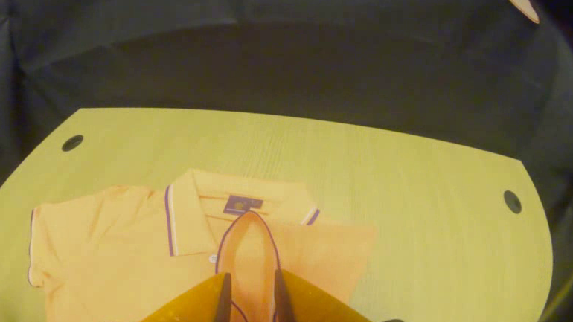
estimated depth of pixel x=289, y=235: 0.233 m
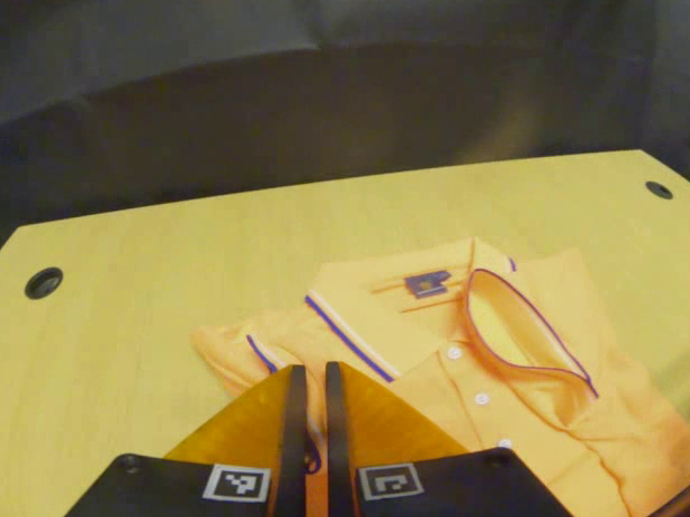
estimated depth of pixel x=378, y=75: 0.396 m
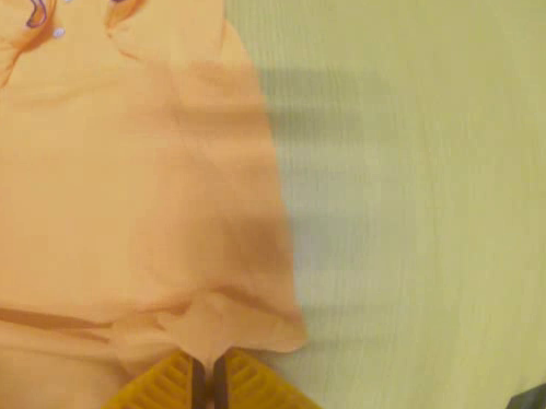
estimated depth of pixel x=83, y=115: 0.182 m
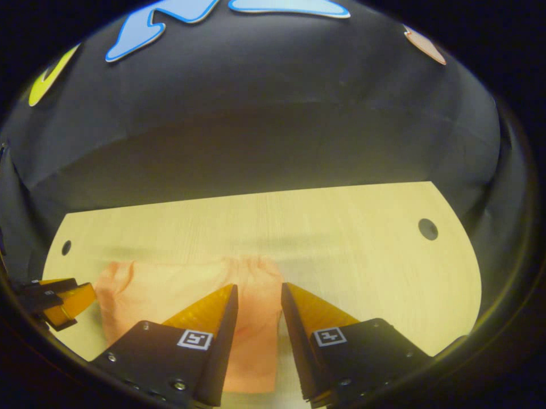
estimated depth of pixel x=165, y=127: 0.247 m
